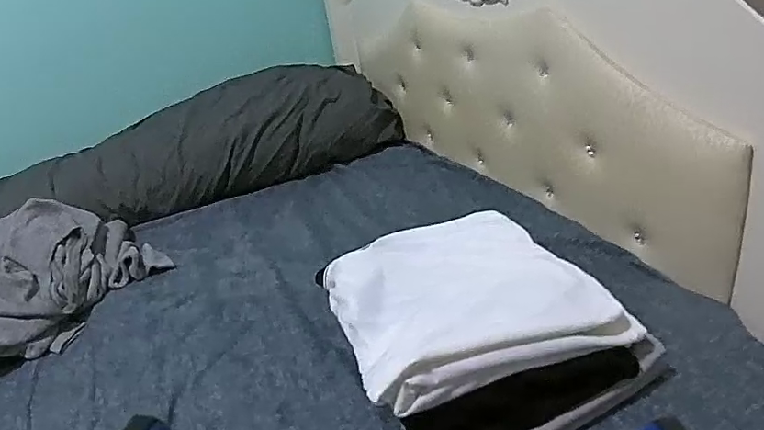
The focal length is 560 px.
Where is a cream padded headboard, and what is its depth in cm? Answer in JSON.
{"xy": [515, 98], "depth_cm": 85.5}
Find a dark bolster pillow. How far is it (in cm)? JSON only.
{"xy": [178, 144], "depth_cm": 111.6}
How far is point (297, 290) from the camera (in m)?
0.846
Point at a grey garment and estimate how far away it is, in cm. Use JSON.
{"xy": [16, 281], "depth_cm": 80.8}
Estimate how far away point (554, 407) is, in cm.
48.3
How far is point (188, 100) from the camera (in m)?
1.281
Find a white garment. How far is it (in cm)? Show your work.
Pixel: (443, 311)
Edge pixels: (349, 340), (577, 268)
Size in pixels = √((577 − 349)² + (340 − 268)²) = 239 px
Actual size ≈ 23.5 cm
Distance = focal length × actual size / size in pixels = 560 × 23.5 / 239 = 55.1 cm
